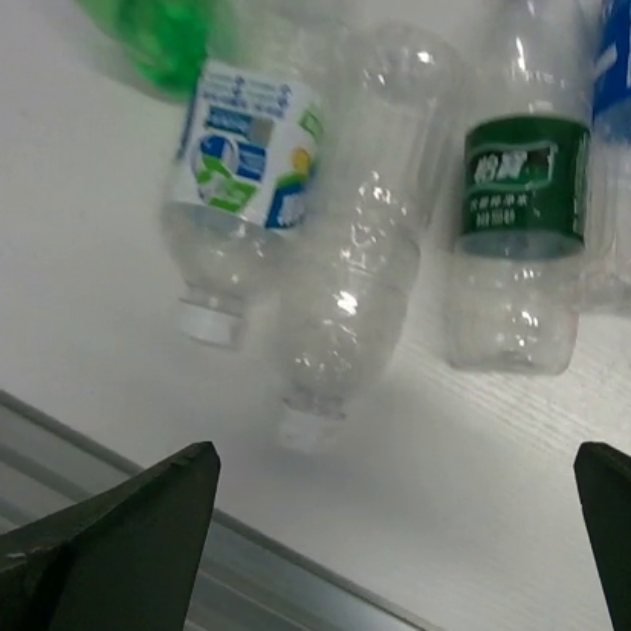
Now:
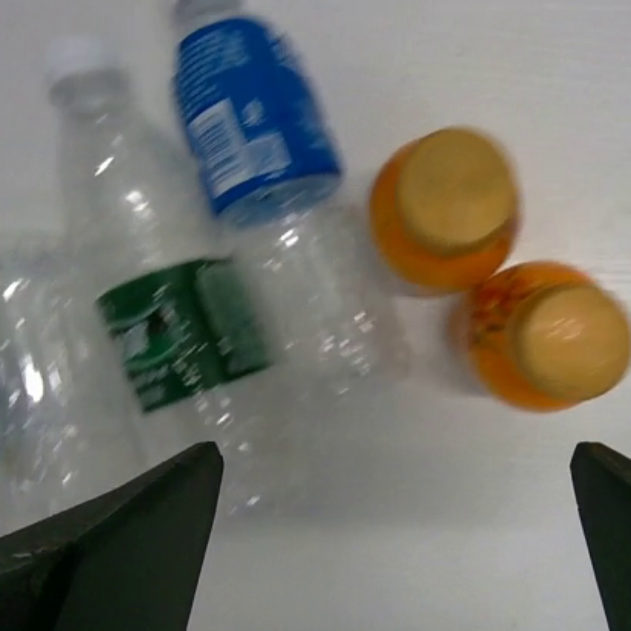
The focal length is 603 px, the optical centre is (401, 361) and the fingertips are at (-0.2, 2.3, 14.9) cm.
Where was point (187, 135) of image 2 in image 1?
[607, 35]
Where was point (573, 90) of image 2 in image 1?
out of view
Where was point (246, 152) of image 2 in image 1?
out of view
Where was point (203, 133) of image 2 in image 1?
out of view
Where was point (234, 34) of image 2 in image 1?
out of view
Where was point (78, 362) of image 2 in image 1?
[428, 171]
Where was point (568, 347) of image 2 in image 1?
out of view
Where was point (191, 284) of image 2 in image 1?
[573, 142]
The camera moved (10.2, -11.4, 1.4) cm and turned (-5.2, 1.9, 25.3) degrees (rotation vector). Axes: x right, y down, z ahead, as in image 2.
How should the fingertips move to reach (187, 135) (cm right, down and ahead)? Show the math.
In image 1: (607, 35)
Lens distortion: small
Corrected for the turn = (607, 35) rotated by (5.2, -1.9, -25.3) degrees = (418, -93)
Shift in x = 418 - 187 = 231 px
Pixels from centre = 418 - 401 = 17 px
Depth = (focal length · move right - pixels from centre · move ahead) / shift = (603 · 10.2 - 17 · 1.4) / 231 = (6150.6 - 23.8) / 231 = 6126.8 / 231 = 26.5 cm
Right of the camera = (x - centre x) · depth / focal length = (187 - 401) · 26.5 / 603 = -9.4 cm
Down from the camera = (y - centre y) · depth / focal length = (135 - 361) · 26.5 / 603 = -9.9 cm
Offset = (right, down, depth) - fingertips = (-9.4, -9.9, 26.5) - (-0.2, 2.3, 14.9) = (-9.2, -12.2, 11.6) cm
Between the fingers? no
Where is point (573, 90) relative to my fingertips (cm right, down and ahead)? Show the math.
In image 1: out of view, so can't triangulate
Depth by eye ≈ 30.3 cm
Right of the camera = (x - centre x) · depth / focal length = (573 - 401) · 30.3 / 603 = 8.6 cm
Down from the camera = (y - centre y) · depth / focal length = (90 - 361) · 30.3 / 603 = -13.6 cm
Offset = (right, down, depth) - fingertips = (8.6, -13.6, 30.3) - (-0.2, 2.3, 14.9) = (8.8, -15.9, 15.4) cm
Between the fingers? no
